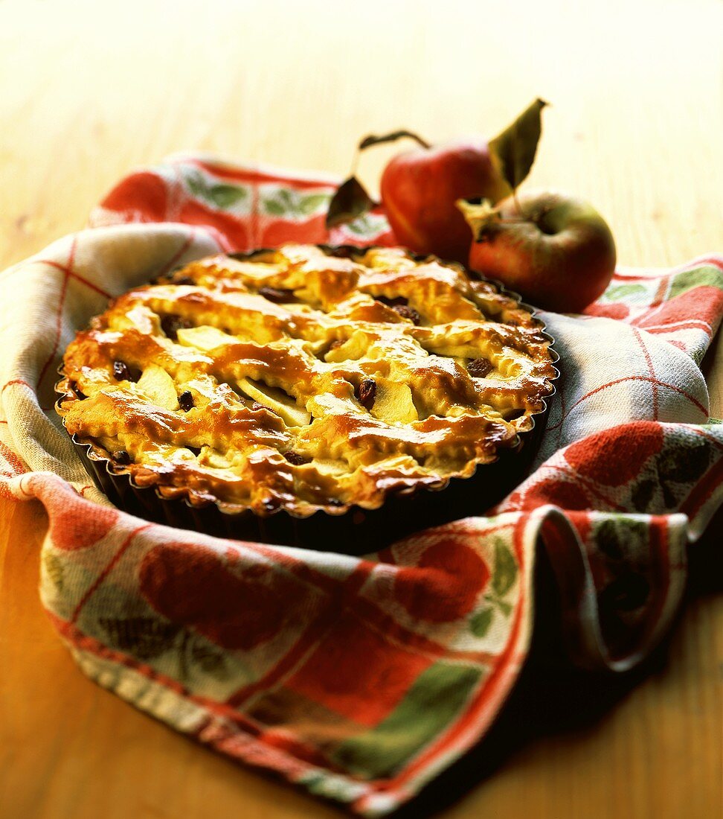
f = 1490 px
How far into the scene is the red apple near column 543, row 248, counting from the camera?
~78.6 centimeters
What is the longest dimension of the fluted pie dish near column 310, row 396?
~23.2 centimeters
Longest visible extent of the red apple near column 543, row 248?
~8.9 centimeters
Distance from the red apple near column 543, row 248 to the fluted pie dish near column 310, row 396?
~16.4 centimeters
